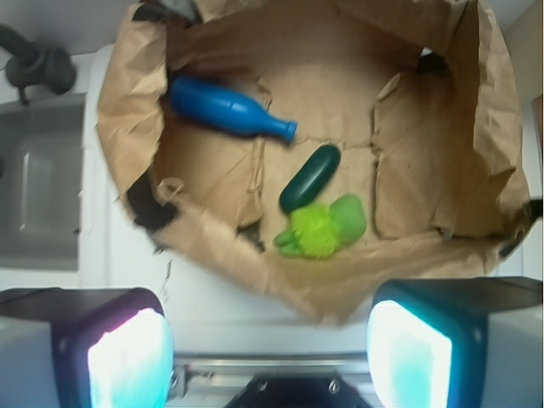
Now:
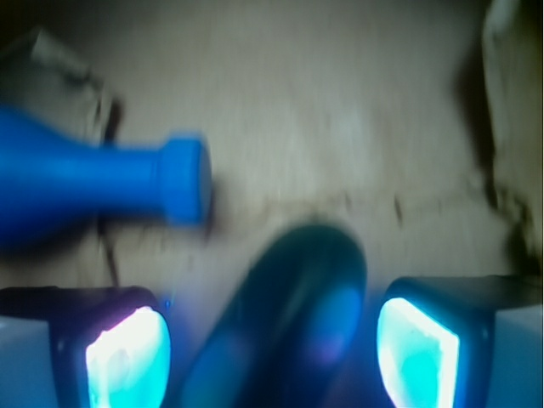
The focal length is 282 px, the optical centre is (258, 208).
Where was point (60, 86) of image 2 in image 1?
[255, 91]
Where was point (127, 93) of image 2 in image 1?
[273, 97]
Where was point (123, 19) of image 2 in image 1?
[275, 72]
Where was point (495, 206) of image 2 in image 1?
[372, 150]
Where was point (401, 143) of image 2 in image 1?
[349, 127]
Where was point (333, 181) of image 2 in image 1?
[327, 134]
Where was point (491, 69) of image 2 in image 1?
[376, 110]
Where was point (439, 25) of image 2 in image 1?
[373, 92]
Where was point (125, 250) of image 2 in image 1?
[267, 141]
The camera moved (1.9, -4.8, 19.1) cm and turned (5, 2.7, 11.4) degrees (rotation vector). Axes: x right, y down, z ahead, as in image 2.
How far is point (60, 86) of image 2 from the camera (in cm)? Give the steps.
In image 1: (255, 91)
Lens distortion: too large to triangulate
Estimated depth ≈ 7.0 cm
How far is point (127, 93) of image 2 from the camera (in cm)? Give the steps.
In image 1: (273, 97)
Lens distortion: small
Corrected for the turn = (273, 97) rotated by (-5, -2.7, -11.4) degrees = (240, 125)
Parallax in x = 240 − 127 = 113 px
Pixels from centre = 240 − 258 = -18 px
Depth = (focal length × move right − pixels from centre × move ahead) / parallax = (282 × 1.9 − (-18) × 19.1) / 113 = (535.8 − (-343.8)) / 113 = 879.6 / 113 = 7.8 cm
